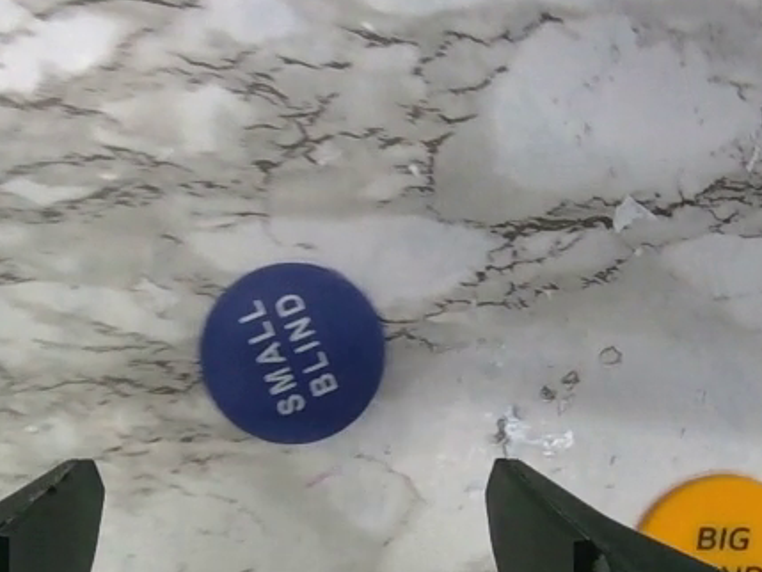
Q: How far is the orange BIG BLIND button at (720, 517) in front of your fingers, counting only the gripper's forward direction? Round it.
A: 3 cm
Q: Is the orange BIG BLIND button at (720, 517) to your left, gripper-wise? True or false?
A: False
